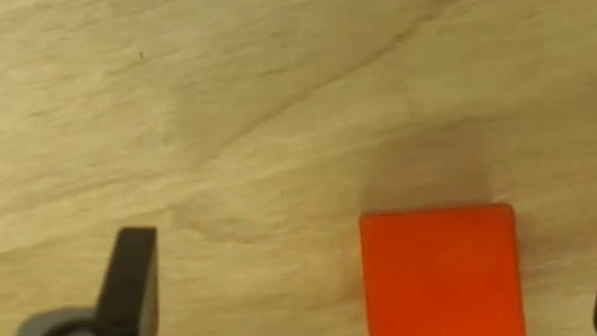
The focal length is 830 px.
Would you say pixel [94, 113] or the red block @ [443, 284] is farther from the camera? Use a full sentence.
Comparing the red block @ [443, 284] and pixel [94, 113], the more distant object is pixel [94, 113].

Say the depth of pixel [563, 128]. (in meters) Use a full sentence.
From the viewpoint of this photo, pixel [563, 128] is 0.210m away.

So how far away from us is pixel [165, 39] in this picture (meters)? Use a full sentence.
From where the picture was taken, pixel [165, 39] is about 0.218m away.

